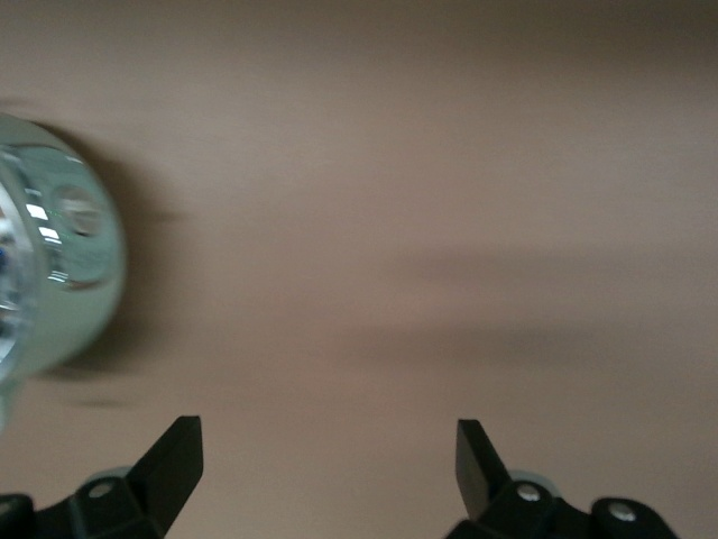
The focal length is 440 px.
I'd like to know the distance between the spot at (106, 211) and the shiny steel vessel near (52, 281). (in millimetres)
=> 86 mm.
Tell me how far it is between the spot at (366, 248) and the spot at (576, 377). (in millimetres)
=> 260 mm.
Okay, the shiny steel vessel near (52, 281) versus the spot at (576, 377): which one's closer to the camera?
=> The shiny steel vessel near (52, 281).
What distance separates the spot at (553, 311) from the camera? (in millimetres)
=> 444 mm.
